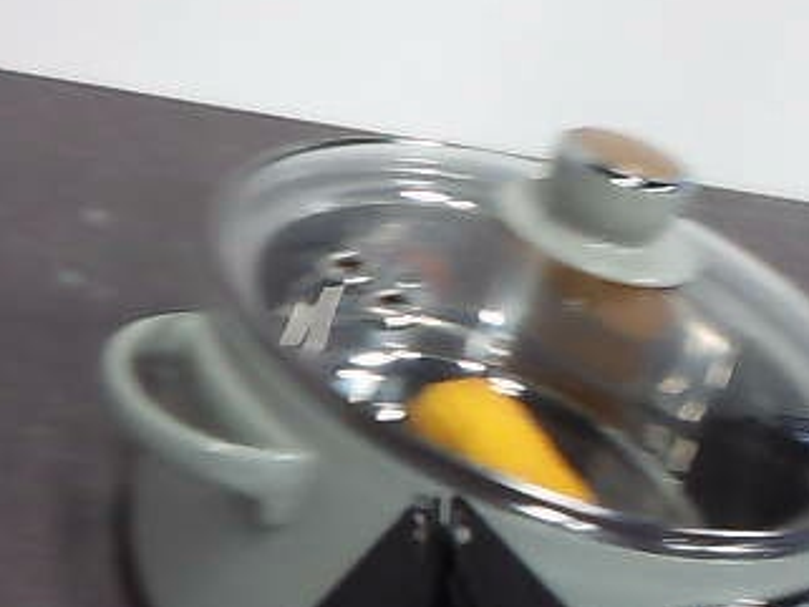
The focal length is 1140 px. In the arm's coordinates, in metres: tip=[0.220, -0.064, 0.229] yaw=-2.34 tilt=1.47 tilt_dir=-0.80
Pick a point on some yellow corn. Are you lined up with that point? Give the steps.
Yellow corn: at (497, 436)
Spot straight below the gripper: below the picture
Error right in the picture ≈ 0.058 m
Error up in the picture ≈ 0.230 m
Picture right, in the arm's axes = (cos(yaw), sin(yaw)) = (cos(-2.34), sin(-2.34)) = (-0.696, -0.718)
Picture up, in the arm's axes = (-sin(yaw), cos(yaw)) = (0.718, -0.696)
Move = error right × picture right + error up × picture up = 0.058 × (-0.696, -0.718) + 0.230 × (0.718, -0.696) = (0.125, -0.202) m
Target = tip + move = (0.220, -0.064) + (0.125, -0.202) = (0.345, -0.266) m
Distance to move = √(0.125² + (-0.202)²) = 0.238 m
Lined up (within 0.02 m)? 0.238 ≥ 0.02, so no
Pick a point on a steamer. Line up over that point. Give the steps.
Steamer: at (245, 527)
Spot straight below the gripper: below the picture
Error right in the picture ≈ -0.019 m
Error up in the picture ≈ 0.147 m
Picture right, in the arm's axes = (cos(yaw), sin(yaw)) = (cos(-2.34), sin(-2.34)) = (-0.696, -0.718)
Picture up, in the arm's axes = (-sin(yaw), cos(yaw)) = (0.718, -0.696)
Move = error right × picture right + error up × picture up = -0.019 × (-0.696, -0.718) + 0.147 × (0.718, -0.696) = (0.119, -0.089) m
Target = tip + move = (0.220, -0.064) + (0.119, -0.089) = (0.339, -0.153) m
Distance to move = √(0.119² + (-0.089)²) = 0.149 m
Already lined up (within 0.02 m)? 0.149 ≥ 0.02, so no
